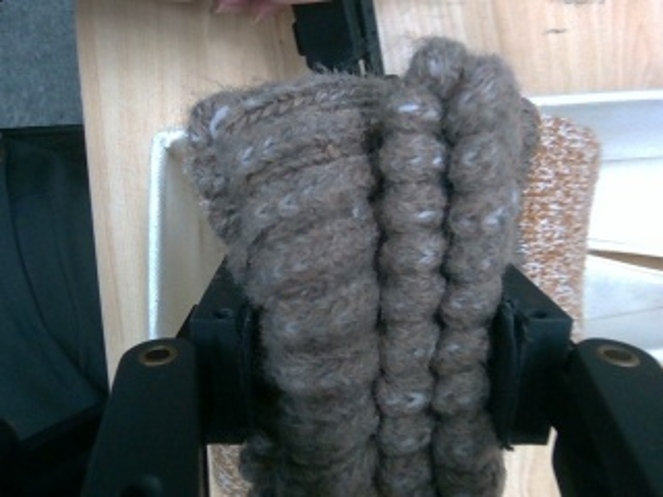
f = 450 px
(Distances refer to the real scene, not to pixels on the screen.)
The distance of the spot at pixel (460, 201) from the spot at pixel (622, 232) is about 25.2 cm.
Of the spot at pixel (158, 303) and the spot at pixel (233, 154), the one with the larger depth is the spot at pixel (158, 303).
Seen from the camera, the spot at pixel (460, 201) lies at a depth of 7.8 cm.
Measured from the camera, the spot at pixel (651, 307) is 27.3 cm away.
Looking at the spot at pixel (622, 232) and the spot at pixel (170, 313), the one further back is the spot at pixel (622, 232).
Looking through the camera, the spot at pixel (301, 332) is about 7.5 cm away.
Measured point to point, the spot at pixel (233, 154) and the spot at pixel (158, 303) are 8.8 cm apart.
